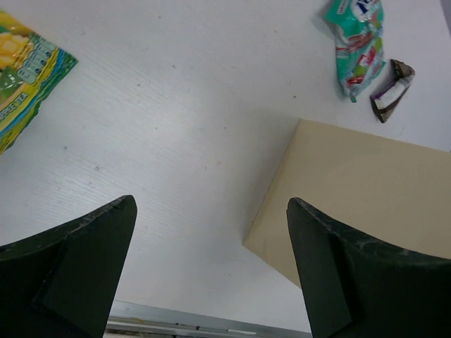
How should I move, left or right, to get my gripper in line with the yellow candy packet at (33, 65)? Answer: left
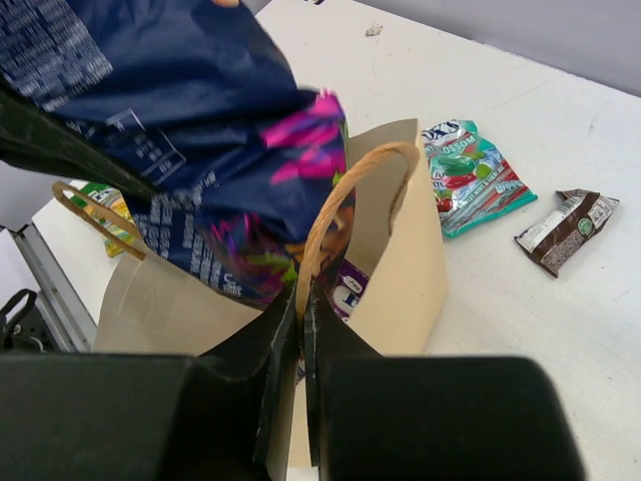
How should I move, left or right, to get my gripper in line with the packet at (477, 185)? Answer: right
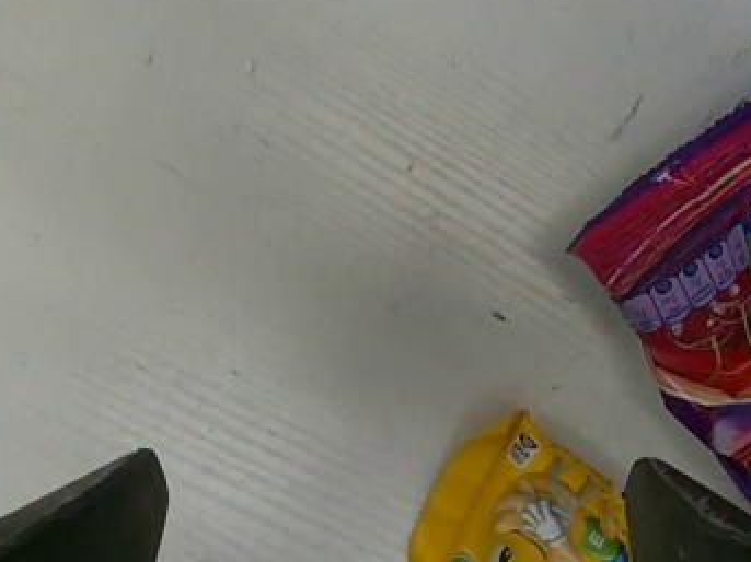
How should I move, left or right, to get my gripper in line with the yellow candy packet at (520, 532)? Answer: right
